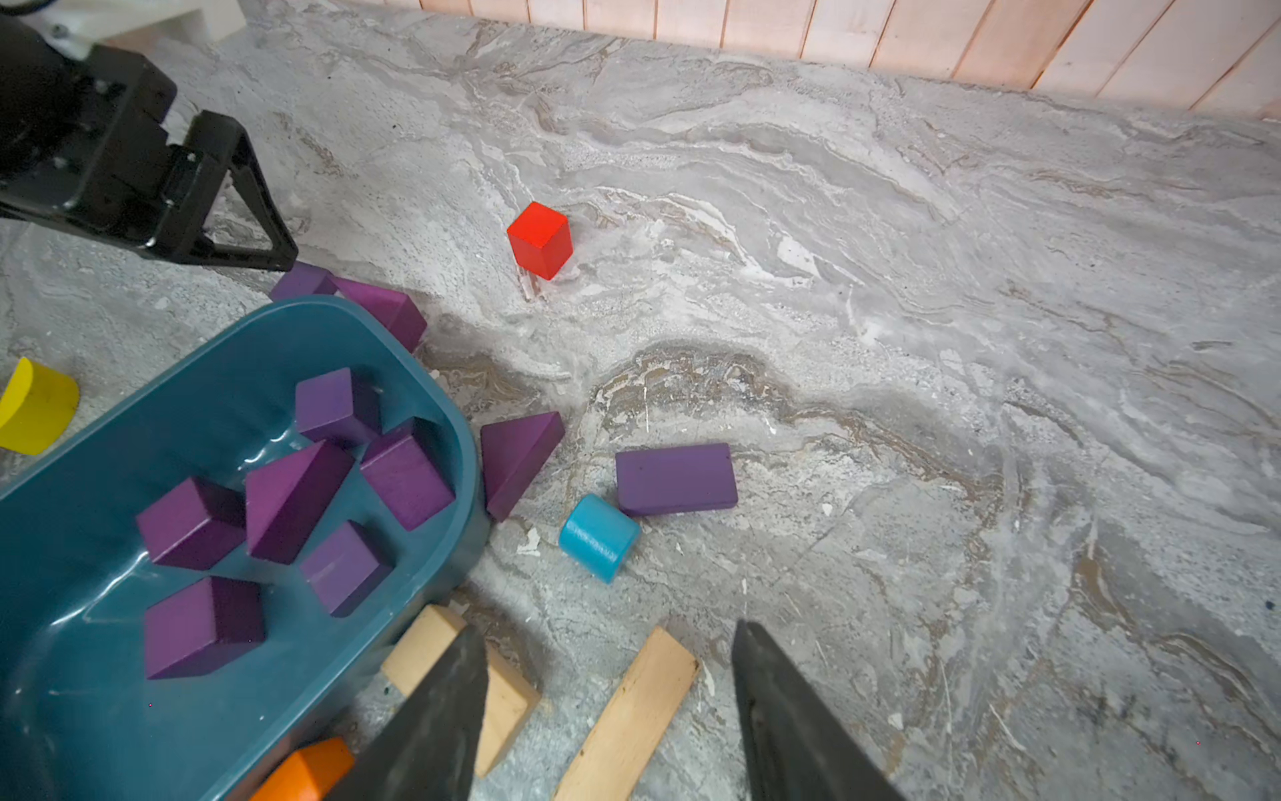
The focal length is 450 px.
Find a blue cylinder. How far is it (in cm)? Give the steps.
Position in the image: (597, 539)
Opposite edges: (568, 518), (627, 556)
Apparent span = √((627 − 568)² + (556 − 518)²) = 70 px
Physical span ≈ 3.2 cm
Distance from the camera = focal length × physical span ÷ apparent span = 450 × 3.2 ÷ 70 = 20.6 cm
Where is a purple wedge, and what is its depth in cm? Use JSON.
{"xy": [515, 456], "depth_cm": 22.7}
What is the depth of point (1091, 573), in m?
0.214
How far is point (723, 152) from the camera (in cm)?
35.8
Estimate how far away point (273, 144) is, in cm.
40.2
